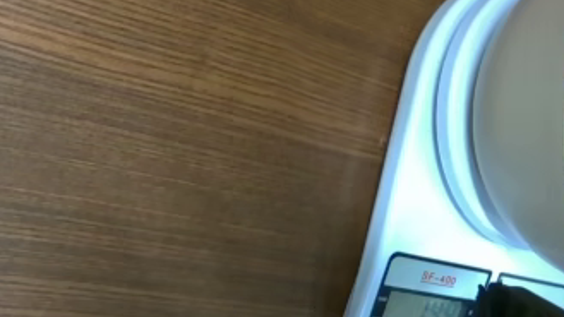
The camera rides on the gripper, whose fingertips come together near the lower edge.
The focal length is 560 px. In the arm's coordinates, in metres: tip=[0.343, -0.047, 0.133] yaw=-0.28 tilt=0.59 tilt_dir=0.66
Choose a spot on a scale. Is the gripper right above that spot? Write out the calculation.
Scale: pixel (444, 247)
Spot straight below the gripper: (104, 196)
Offset right in the picture: about 0.160 m
Offset up in the picture: about -0.029 m
Picture right, in the arm's axes = (cos(yaw), sin(yaw)) = (cos(-0.28), sin(-0.28)) = (0.961, -0.276)
Picture up, in the arm's axes = (-sin(yaw), cos(yaw)) = (0.276, 0.961)
Move = offset right * picture right + offset up * picture up = 0.160 * (0.961, -0.276) + (-0.029) * (0.276, 0.961) = (0.146, -0.072) m
Goal = tip + move = (0.343, -0.047) + (0.146, -0.072) = (0.489, -0.119) m
Length of the move = sqrt(0.146^2 + (-0.072)^2) = 0.163 m
Lined up (within 0.02 m)? 0.163 >= 0.02, so no
